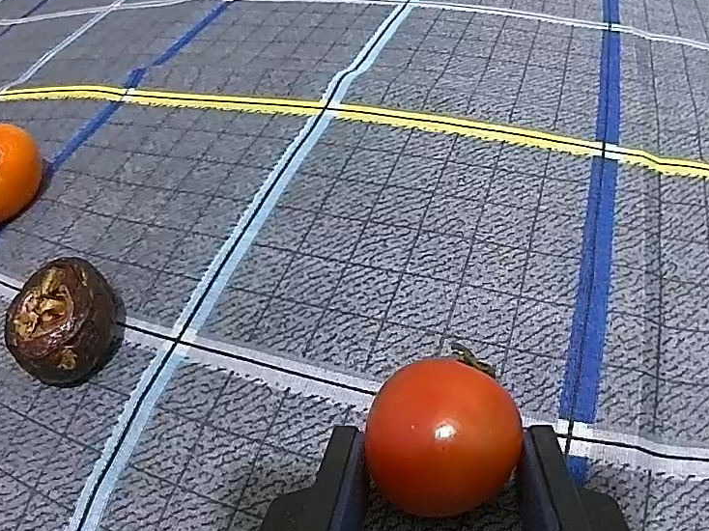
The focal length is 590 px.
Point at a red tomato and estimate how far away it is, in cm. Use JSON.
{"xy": [444, 429], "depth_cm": 10.4}
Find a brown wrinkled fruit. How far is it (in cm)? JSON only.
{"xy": [58, 328], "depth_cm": 13.1}
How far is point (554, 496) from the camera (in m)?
0.091
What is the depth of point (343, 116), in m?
0.214
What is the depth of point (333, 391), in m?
0.141
